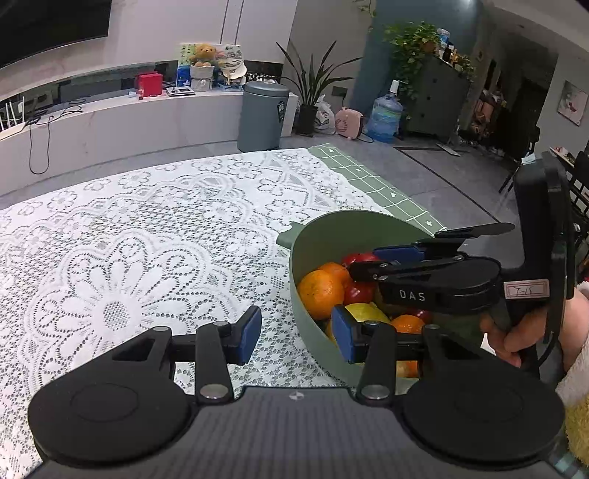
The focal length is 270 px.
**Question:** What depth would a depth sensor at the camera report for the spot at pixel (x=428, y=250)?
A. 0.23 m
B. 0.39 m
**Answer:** A

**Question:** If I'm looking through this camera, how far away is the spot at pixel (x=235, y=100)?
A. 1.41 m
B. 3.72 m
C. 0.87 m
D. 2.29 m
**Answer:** A

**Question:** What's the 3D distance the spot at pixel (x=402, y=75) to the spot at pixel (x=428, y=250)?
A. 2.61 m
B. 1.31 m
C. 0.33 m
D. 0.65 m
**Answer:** A

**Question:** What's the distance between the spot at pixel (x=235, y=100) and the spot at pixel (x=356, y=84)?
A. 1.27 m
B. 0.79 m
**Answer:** A

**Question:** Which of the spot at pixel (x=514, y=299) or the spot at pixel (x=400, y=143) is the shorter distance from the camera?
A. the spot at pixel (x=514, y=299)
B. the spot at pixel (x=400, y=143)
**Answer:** A

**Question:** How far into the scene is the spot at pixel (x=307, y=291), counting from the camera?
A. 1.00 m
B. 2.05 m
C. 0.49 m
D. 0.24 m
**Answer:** D

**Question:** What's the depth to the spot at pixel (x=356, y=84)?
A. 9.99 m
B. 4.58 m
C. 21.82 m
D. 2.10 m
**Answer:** D

